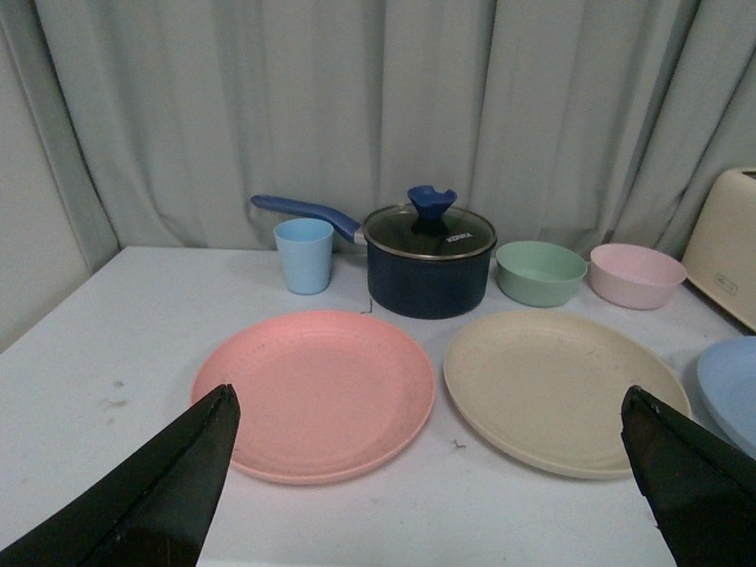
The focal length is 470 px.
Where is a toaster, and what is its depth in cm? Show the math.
Position in the image: (721, 253)
Opposite edges: (718, 176), (718, 304)
Apparent span = 304 − 176 = 128 px
Physical span ≈ 16.7 cm
Depth = focal length × physical span ÷ apparent span = 470 × 16.7 ÷ 128 = 61.3 cm
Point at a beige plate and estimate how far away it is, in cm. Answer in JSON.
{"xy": [539, 380], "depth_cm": 48.0}
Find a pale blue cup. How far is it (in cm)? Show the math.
Position in the image: (302, 239)
Opposite edges: (303, 219), (303, 293)
Apparent span = 293 − 219 = 74 px
Physical span ≈ 10.0 cm
Depth = focal length × physical span ÷ apparent span = 470 × 10.0 ÷ 74 = 63.5 cm
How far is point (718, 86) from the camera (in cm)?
56.0
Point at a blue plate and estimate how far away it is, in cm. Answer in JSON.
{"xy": [725, 363], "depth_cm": 49.8}
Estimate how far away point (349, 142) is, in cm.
61.8
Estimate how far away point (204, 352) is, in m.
0.523
